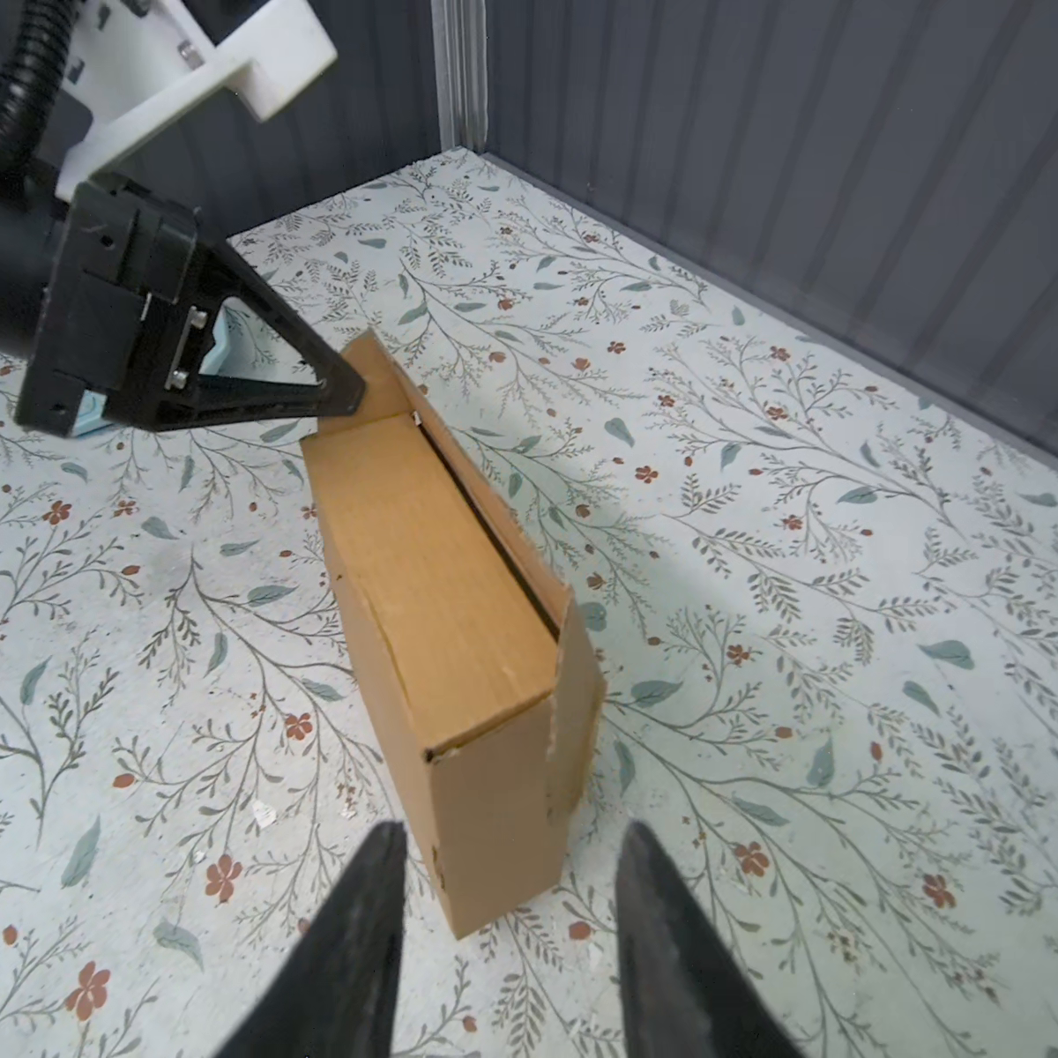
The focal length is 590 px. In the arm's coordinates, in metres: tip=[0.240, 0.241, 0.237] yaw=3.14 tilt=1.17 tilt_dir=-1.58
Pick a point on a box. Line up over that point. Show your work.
Box: at (457, 623)
Spot straight below the gripper: (505, 992)
Offset right in the picture: about -0.019 m
Offset up in the picture: about 0.075 m
Picture right, in the arm's axes = (cos(yaw), sin(yaw)) = (cos(3.14), sin(3.14)) = (-1.000, 0.002)
Picture up, in the arm's axes = (-sin(yaw), cos(yaw)) = (-0.002, -1.000)
Move = offset right * picture right + offset up * picture up = -0.019 * (-1.000, 0.002) + 0.075 * (-0.002, -1.000) = (0.019, -0.075) m
Goal = tip + move = (0.240, 0.241) + (0.019, -0.075) = (0.259, 0.166) m
Length of the move = sqrt(0.019^2 + (-0.075)^2) = 0.077 m
Already lined up (within 0.02 m)? 0.077 >= 0.02, so no
